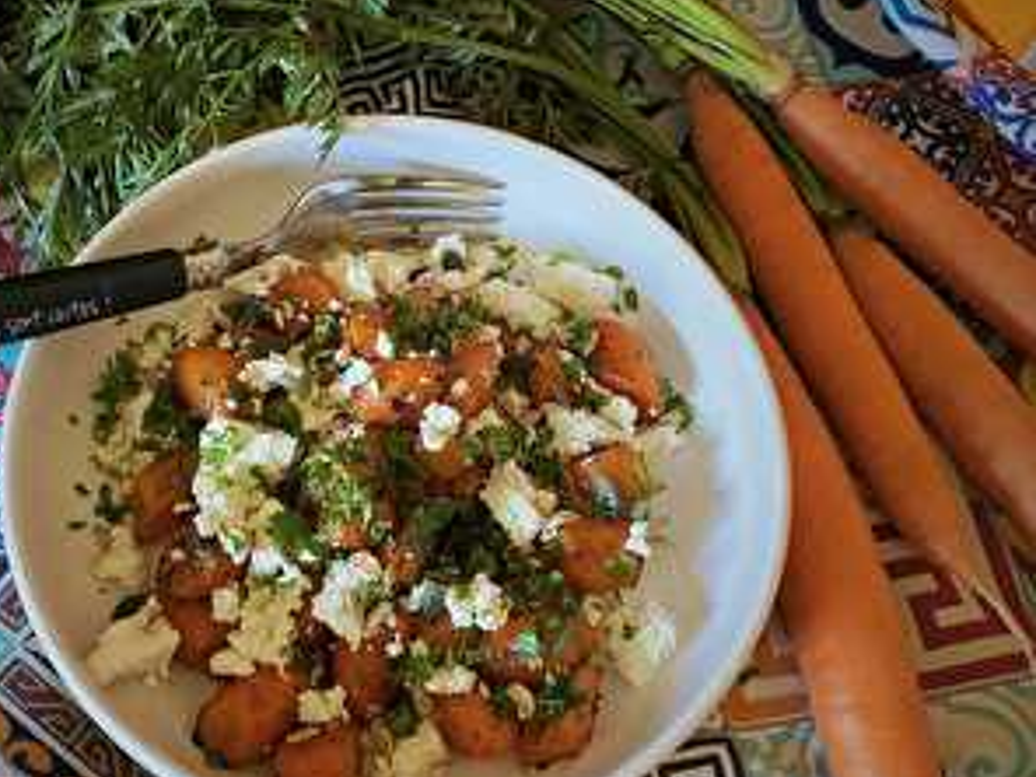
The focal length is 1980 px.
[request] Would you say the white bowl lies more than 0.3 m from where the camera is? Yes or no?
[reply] yes
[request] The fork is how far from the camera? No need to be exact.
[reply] Somewhere near 0.51 m.
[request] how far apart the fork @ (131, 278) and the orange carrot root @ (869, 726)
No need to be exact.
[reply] Looks like 0.23 m.
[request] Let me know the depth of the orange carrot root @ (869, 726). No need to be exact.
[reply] The orange carrot root @ (869, 726) sits about 0.52 m away.
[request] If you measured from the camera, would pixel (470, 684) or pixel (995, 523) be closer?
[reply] Looks like pixel (470, 684).
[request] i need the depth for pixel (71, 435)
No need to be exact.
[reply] 0.53 m.
